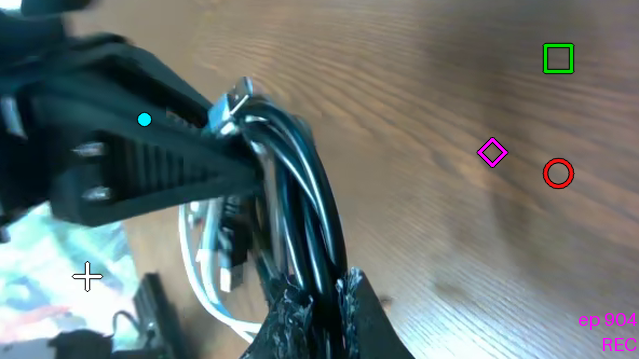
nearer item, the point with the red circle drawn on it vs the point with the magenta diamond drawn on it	the point with the red circle drawn on it
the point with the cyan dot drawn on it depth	132 mm
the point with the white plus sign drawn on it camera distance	956 mm
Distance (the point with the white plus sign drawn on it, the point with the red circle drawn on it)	1112 mm
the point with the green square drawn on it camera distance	255 mm
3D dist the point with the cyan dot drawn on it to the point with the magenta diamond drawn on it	242 mm
